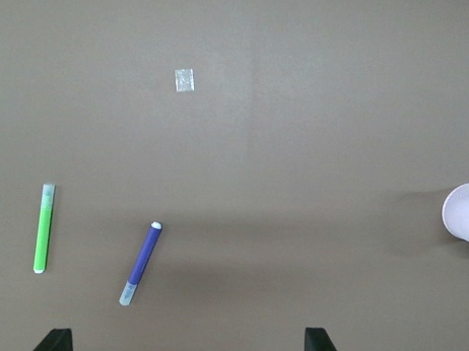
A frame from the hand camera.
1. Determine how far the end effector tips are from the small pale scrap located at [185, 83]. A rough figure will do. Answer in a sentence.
The small pale scrap located at [185, 83] sits 43 centimeters from the gripper's fingertips.
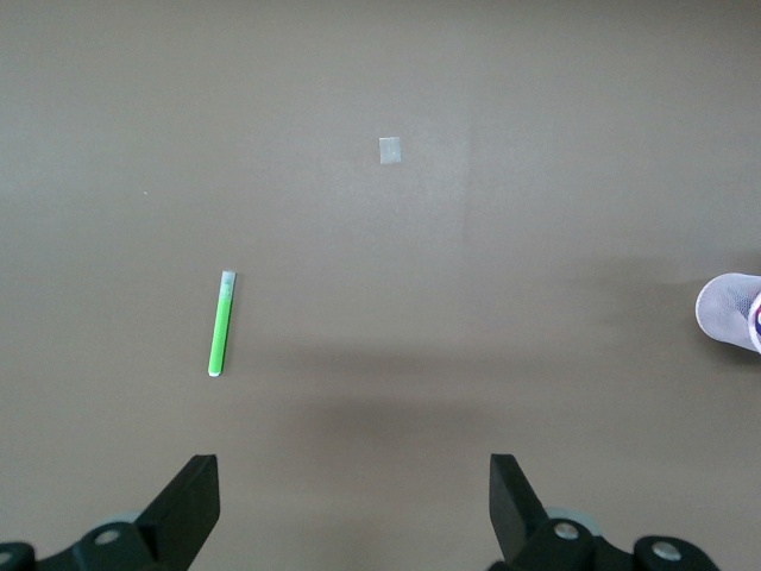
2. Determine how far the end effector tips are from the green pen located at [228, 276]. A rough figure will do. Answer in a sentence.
The green pen located at [228, 276] sits 44 centimeters from the gripper's fingertips.
